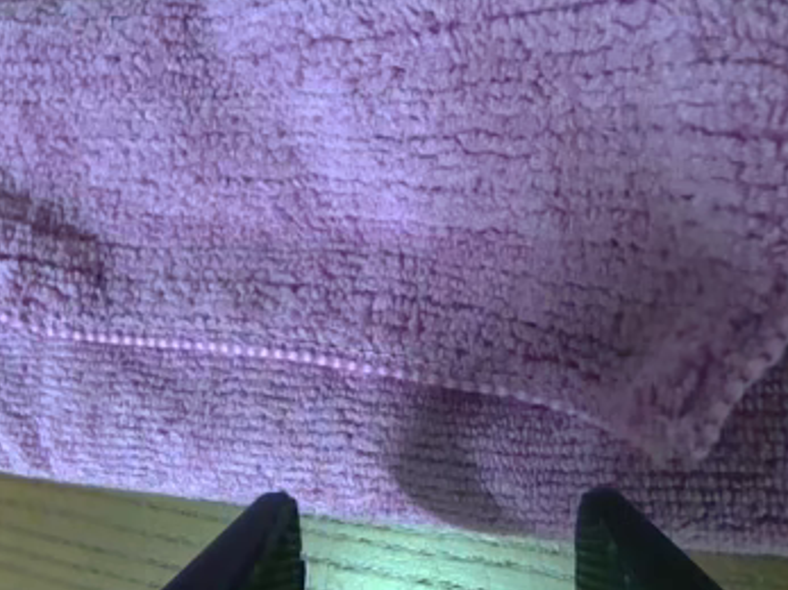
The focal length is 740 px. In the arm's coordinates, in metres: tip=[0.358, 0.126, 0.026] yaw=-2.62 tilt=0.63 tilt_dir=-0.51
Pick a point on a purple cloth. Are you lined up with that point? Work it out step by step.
Purple cloth: pixel (348, 191)
Spot straight below the gripper: (476, 513)
Gap right in the image ≈ -0.017 m
Gap up in the image ≈ 0.050 m
Image right, in the arm's axes = (cos(yaw), sin(yaw)) = (cos(-2.62), sin(-2.62)) = (-0.867, -0.498)
Image up, in the arm's axes = (-sin(yaw), cos(yaw)) = (0.498, -0.867)
Move = gap right × image right + gap up × image up = -0.017 × (-0.867, -0.498) + 0.050 × (0.498, -0.867) = (0.040, -0.035) m
New position = tip + move = (0.358, 0.126) + (0.040, -0.035) = (0.398, 0.091) m
Length of the move = √(0.040² + (-0.035)²) = 0.053 m
Lined up (within 0.02 m)? 0.053 ≥ 0.02, so no
